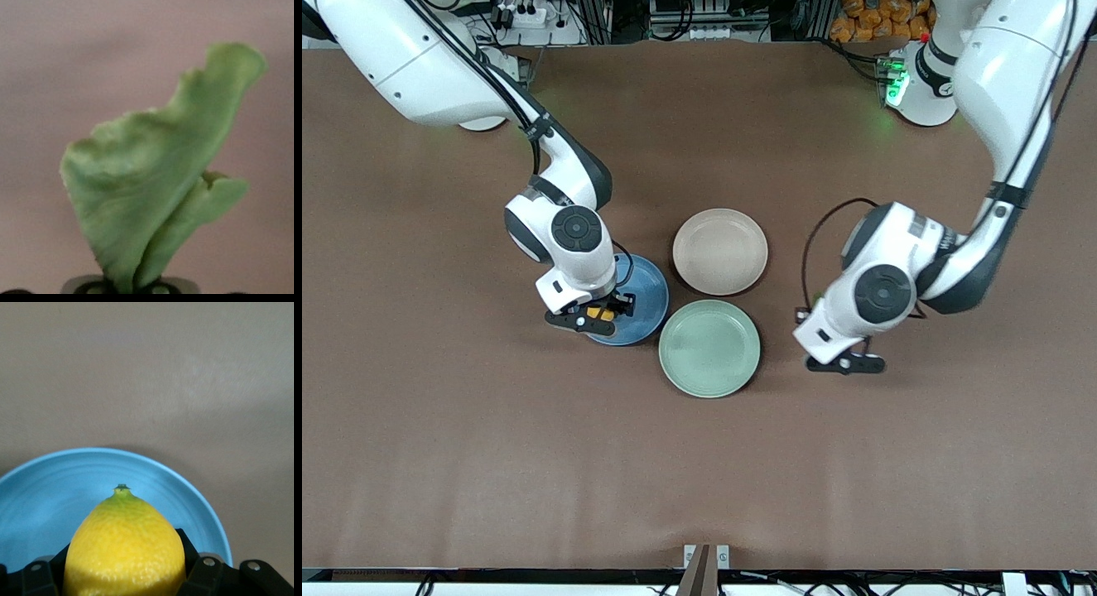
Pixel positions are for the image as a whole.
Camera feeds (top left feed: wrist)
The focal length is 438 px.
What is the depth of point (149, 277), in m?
0.12
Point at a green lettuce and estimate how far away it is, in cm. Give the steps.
Pixel: (150, 170)
Endpoints: (145, 111), (219, 216)
Apparent size = √((219 - 145)² + (216 - 111)²) = 128 px
Physical size ≈ 3.9 cm
Depth = focal length × physical size / apparent size = 438 × 3.9 / 128 = 13.3 cm
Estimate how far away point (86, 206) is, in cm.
12.2
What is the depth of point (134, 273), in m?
0.12
